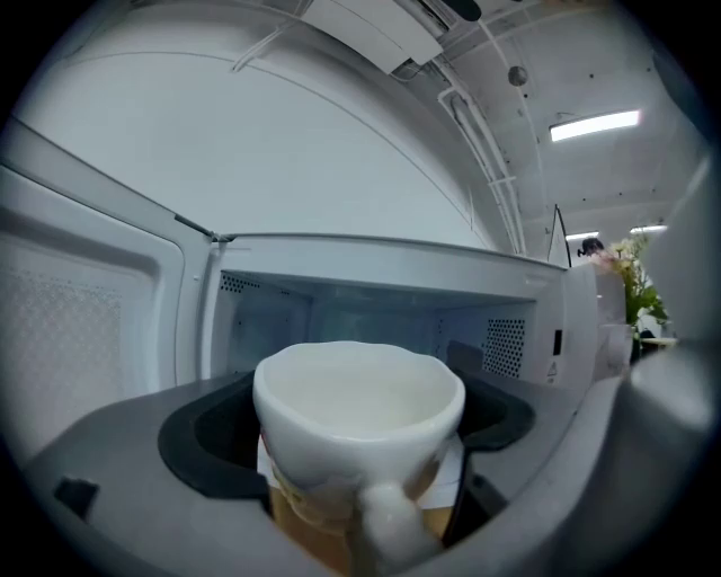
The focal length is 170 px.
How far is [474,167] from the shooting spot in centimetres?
182.2

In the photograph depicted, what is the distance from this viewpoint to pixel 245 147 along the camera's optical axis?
46.8cm

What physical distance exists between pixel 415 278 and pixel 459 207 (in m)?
2.12

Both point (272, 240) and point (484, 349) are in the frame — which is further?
point (484, 349)

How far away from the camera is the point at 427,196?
124.7 centimetres

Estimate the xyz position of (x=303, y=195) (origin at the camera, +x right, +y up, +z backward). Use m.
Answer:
(-0.231, 0.376, -0.619)

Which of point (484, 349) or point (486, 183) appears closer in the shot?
point (484, 349)

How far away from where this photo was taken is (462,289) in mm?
111

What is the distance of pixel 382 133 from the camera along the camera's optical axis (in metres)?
0.98

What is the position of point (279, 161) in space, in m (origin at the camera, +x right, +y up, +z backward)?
(-0.327, 0.514, -0.557)

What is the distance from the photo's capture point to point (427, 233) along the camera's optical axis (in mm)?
1175

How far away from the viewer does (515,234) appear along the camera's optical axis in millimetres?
2698

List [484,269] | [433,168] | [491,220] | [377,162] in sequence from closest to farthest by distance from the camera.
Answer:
[484,269]
[377,162]
[433,168]
[491,220]

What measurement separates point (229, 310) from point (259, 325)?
8.1cm

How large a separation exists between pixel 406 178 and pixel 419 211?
10.14 inches

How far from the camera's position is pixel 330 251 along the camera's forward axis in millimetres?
122

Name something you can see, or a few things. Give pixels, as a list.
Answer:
- white cup [358, 423]
- white microwave [383, 305]

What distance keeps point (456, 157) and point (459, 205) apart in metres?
0.83
